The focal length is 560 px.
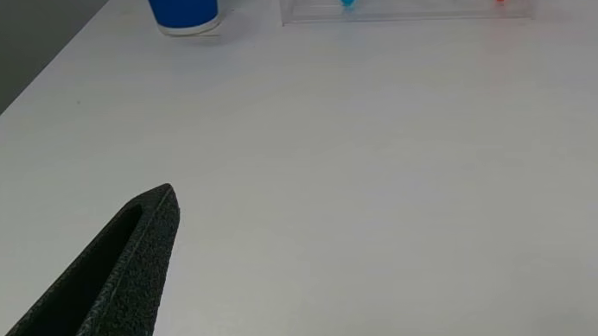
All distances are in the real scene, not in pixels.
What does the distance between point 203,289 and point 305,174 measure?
106 mm

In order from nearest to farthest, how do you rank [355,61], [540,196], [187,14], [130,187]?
[540,196], [130,187], [355,61], [187,14]

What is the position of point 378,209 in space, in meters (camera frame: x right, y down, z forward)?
(0.048, 0.025, 0.328)

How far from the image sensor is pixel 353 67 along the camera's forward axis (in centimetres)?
47.5

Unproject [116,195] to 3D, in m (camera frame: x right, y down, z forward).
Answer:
(-0.114, 0.018, 0.366)

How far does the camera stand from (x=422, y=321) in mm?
259

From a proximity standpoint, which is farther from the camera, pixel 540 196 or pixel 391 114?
pixel 391 114

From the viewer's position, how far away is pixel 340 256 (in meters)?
0.301

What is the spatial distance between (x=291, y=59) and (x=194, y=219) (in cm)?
21.2

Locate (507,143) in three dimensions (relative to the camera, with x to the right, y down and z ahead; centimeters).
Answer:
(14.2, -1.7, 36.8)

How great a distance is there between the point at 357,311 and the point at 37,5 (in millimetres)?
768

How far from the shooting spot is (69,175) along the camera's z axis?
388 millimetres

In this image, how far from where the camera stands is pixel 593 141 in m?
0.360

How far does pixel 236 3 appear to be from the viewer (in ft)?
2.043

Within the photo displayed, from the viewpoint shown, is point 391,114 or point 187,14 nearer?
point 391,114

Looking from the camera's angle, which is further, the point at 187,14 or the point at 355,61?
the point at 187,14

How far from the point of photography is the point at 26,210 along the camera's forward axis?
1.188 ft

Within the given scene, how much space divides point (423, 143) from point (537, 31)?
0.215m

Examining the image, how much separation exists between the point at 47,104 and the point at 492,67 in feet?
1.177

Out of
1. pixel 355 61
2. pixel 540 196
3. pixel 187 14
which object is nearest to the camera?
pixel 540 196

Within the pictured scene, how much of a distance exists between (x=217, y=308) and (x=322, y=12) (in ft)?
1.191

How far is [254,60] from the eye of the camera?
1.651 ft

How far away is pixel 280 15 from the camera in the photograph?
1.911ft
